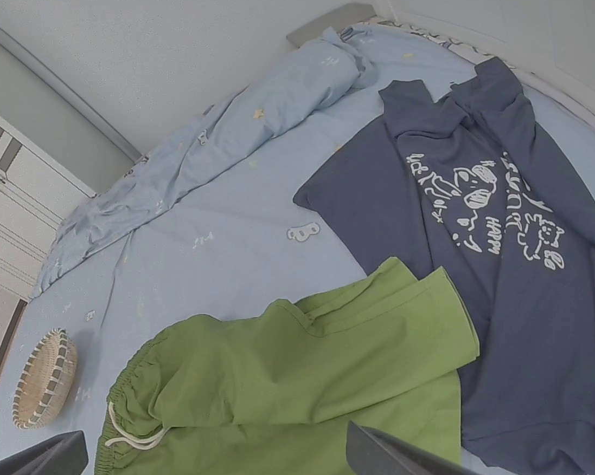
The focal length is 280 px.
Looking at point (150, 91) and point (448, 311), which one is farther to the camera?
point (150, 91)

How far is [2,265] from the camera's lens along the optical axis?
4.412 ft

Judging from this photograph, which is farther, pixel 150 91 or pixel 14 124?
pixel 150 91

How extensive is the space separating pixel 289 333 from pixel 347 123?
18.28 inches

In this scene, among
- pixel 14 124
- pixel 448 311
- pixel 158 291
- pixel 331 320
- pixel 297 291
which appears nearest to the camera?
pixel 448 311

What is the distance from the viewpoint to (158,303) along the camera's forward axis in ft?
1.623

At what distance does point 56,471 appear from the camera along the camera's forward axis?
0.039m

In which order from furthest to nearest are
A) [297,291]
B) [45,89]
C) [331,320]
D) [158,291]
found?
[45,89] → [158,291] → [297,291] → [331,320]

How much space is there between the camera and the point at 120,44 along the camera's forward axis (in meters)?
1.205

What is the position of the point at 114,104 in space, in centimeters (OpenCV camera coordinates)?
(-102.3, -86.4, 140.8)

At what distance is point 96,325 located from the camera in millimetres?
542

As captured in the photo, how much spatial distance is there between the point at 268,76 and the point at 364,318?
29.29 inches

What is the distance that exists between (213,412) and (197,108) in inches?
66.69

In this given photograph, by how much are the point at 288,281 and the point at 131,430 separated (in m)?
0.312

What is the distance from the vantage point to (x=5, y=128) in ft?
2.759

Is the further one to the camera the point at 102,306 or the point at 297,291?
the point at 102,306

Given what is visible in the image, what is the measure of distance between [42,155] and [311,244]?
1.419 m

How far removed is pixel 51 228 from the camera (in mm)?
1290

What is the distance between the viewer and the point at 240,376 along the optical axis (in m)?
0.258

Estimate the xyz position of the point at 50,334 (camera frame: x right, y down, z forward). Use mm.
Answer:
(-632, 234, 507)

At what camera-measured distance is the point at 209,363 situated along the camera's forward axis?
10.73 inches

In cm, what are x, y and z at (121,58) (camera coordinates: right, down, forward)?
(-87.2, -105.3, 125.8)

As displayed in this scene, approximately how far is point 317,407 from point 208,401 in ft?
0.407
